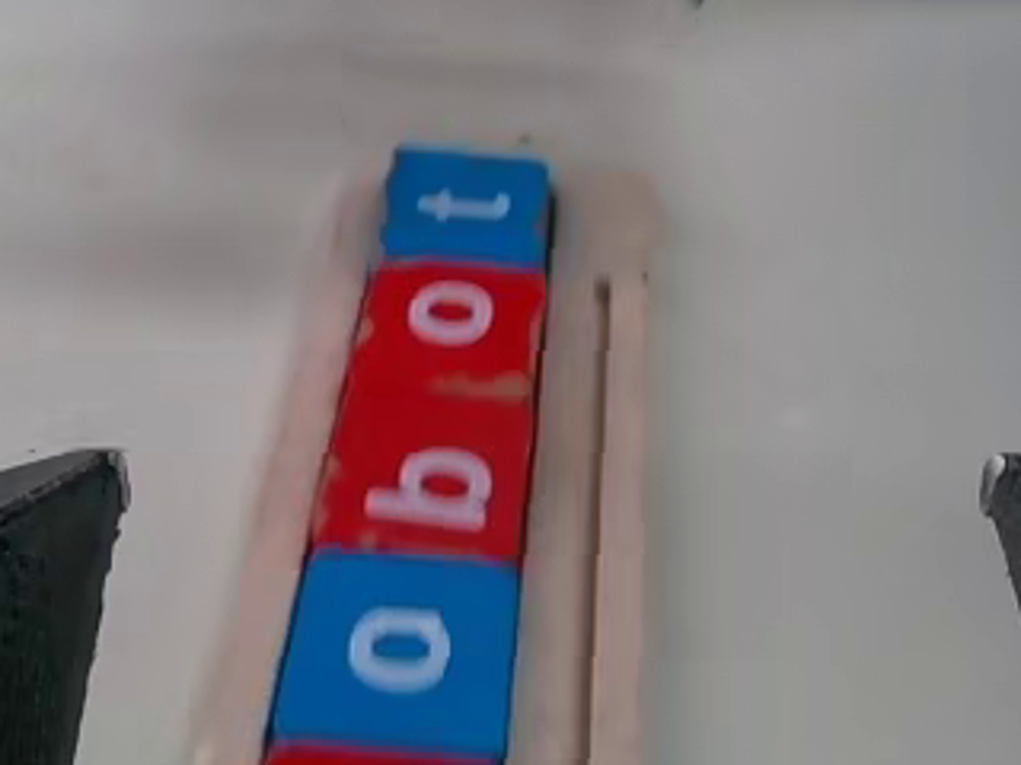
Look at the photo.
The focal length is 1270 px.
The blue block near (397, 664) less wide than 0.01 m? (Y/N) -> N
